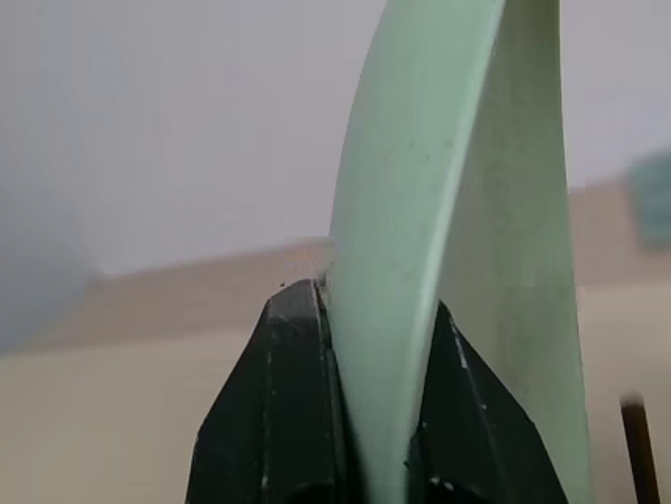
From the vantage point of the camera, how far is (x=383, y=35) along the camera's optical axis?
0.078m

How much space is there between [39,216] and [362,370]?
33.99 inches

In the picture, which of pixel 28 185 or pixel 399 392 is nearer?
pixel 399 392

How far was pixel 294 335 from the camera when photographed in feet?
0.231

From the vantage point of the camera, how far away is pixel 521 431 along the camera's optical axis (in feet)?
0.209

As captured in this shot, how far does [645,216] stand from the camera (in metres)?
0.491

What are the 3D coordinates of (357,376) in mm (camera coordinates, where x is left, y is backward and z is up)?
(-2, -66, -13)

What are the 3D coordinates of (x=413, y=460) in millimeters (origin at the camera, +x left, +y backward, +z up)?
(-7, -60, -20)

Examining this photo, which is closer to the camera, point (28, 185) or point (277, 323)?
point (277, 323)

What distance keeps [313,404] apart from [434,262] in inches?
0.73

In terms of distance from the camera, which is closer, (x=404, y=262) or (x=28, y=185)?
(x=404, y=262)

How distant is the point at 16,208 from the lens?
0.824 m

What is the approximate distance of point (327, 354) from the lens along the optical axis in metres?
0.069

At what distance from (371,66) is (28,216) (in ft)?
2.831

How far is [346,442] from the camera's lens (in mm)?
66

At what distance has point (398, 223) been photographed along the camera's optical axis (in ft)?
0.210

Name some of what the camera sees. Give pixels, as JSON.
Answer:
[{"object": "green plate", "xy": [457, 229]}]

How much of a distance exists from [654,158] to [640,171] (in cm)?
2.1
